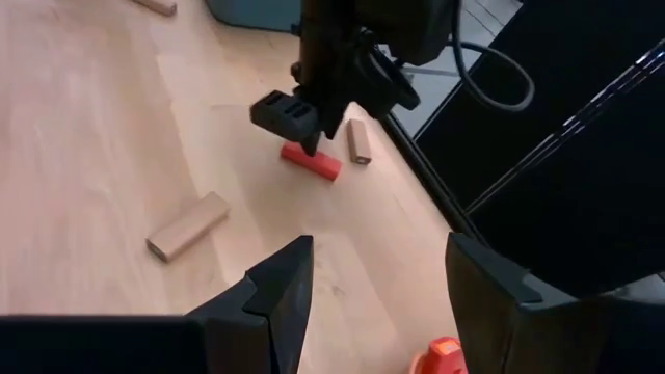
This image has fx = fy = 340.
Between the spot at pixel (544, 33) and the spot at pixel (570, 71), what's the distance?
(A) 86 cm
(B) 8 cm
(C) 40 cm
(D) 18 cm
(D) 18 cm

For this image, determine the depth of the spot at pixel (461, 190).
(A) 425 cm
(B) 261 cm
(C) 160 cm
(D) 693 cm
(C) 160 cm

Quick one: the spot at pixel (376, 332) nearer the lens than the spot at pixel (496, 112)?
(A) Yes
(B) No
(A) Yes

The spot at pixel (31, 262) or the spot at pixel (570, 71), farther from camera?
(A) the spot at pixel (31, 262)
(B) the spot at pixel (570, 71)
(B) the spot at pixel (570, 71)

